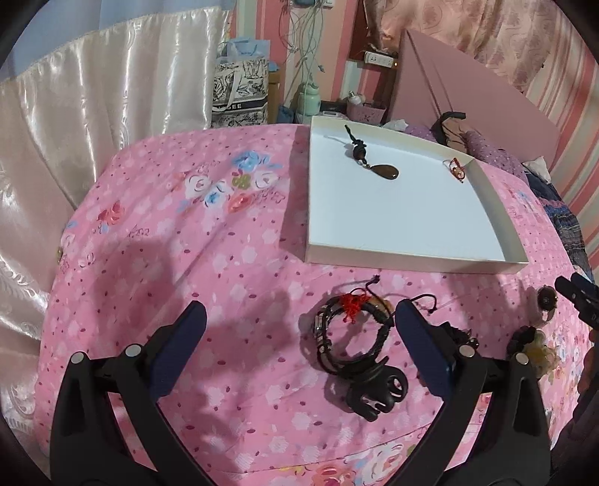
### quick check: the surface at (435, 147) or the surface at (416, 267) closer to cam?
the surface at (416, 267)

### What distance is the surface at (133, 175) from the camera at in cm?
26.1 centimeters from the camera.

### Distance from the surface at (435, 147) to the surface at (222, 230) in cm?
Estimated: 37.7 centimeters.

